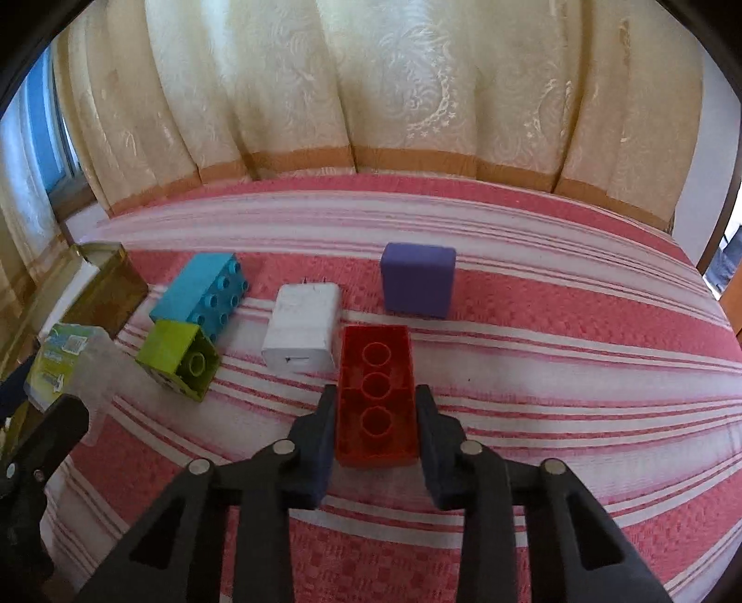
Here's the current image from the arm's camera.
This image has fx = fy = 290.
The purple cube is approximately 0.038 metres in width.
